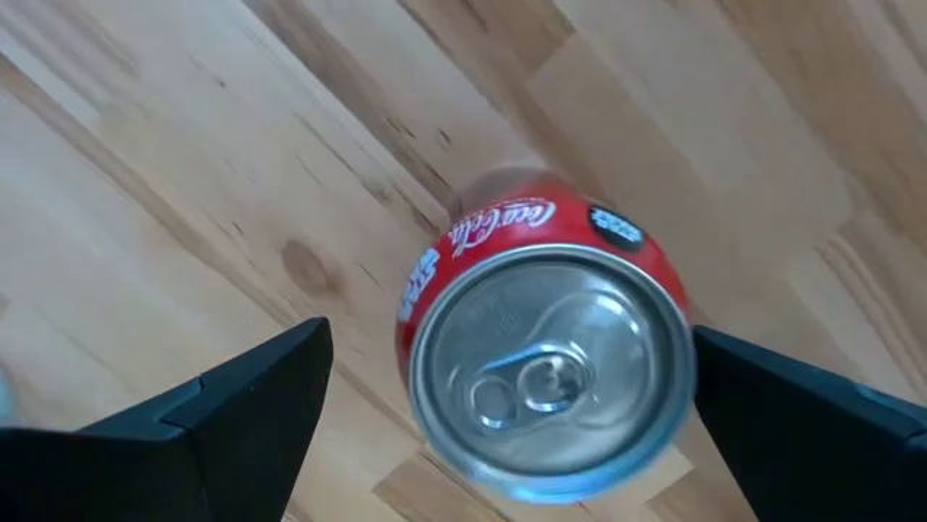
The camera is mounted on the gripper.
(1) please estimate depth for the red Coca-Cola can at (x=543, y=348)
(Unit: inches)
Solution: About 3.5 inches
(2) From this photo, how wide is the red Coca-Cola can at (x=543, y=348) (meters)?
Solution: About 0.062 meters
